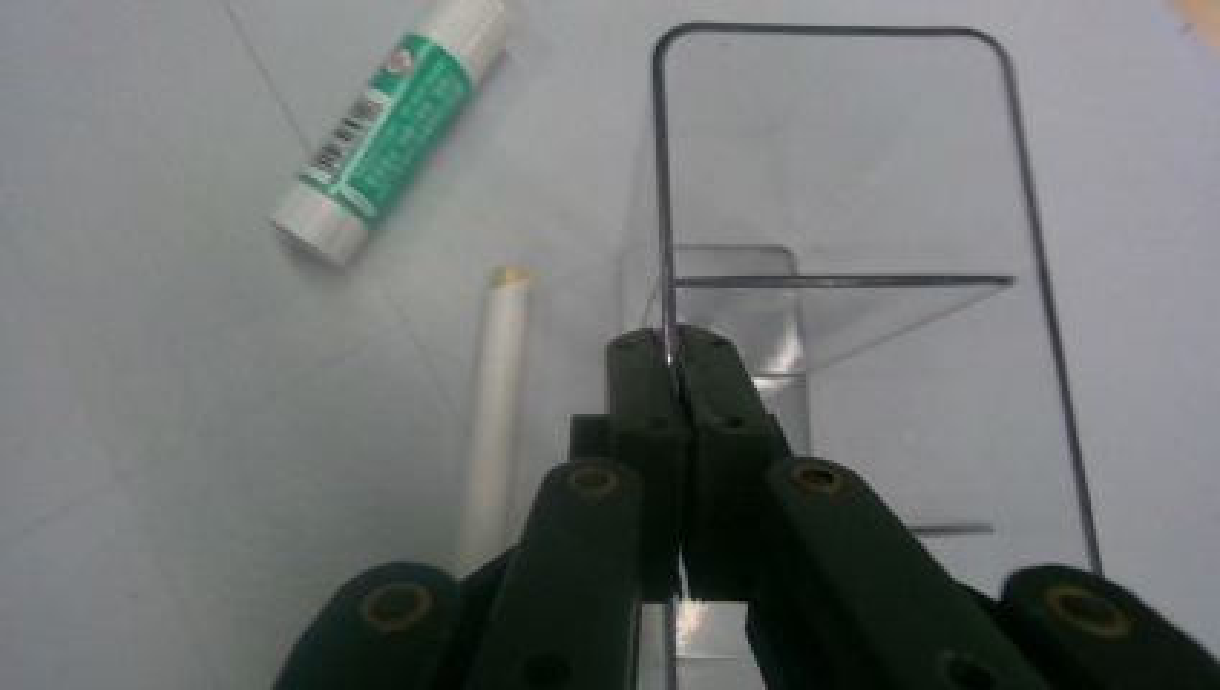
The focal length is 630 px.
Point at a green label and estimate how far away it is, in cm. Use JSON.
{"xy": [366, 162], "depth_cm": 17.9}
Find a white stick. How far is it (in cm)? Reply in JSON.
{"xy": [504, 309], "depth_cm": 18.5}
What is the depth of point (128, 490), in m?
0.18
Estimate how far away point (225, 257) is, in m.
0.20
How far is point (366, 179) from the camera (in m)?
0.18
